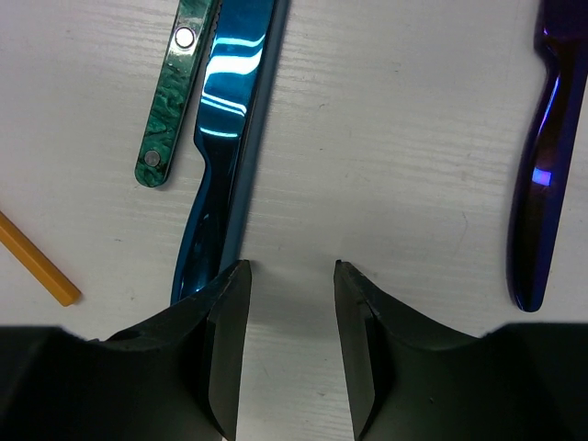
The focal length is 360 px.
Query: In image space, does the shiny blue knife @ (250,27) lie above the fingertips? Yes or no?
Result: yes
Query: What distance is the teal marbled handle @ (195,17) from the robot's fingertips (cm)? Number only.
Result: 10.1
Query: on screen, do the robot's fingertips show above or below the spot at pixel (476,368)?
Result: above
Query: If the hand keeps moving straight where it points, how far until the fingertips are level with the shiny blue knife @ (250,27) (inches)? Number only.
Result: 2.2
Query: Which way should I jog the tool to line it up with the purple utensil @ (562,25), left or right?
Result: right
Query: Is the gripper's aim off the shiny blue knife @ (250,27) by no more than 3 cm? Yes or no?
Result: no
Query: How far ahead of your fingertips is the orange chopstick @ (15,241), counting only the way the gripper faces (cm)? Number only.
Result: 0.9
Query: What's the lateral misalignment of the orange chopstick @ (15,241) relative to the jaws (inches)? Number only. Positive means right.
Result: -4.6
